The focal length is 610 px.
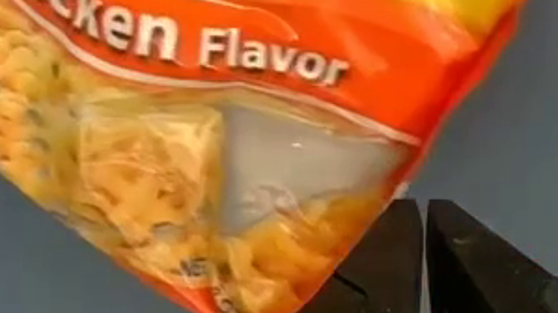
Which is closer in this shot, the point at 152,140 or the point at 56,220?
the point at 152,140

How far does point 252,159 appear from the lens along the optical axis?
0.107 m

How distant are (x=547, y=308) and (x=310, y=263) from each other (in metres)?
0.049

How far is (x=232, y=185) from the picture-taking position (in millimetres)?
109

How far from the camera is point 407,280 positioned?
0.242 feet

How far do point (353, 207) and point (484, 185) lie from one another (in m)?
0.036

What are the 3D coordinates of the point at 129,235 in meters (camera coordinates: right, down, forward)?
(-0.026, 0.014, 0.117)

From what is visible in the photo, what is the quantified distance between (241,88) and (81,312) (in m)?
0.093

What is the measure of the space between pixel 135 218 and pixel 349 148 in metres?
0.042

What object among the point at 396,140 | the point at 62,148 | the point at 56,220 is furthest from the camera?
the point at 56,220

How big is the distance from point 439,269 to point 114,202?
0.060 meters

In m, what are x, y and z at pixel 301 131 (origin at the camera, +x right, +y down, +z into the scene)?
(0.004, -0.004, 0.103)

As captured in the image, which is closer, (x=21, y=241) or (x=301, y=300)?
(x=301, y=300)

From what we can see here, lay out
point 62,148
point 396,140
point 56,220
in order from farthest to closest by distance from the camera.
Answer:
point 56,220, point 62,148, point 396,140

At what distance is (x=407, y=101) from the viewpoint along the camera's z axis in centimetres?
9.6

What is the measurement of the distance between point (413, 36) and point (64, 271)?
0.383ft

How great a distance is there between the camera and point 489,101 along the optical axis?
120mm

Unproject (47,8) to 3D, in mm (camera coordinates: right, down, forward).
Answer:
(-40, -26, 114)

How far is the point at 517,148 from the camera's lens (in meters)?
0.119

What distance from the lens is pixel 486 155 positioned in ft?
0.400

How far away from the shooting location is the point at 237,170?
108mm

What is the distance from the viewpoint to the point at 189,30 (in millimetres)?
104

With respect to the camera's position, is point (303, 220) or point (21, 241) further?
point (21, 241)
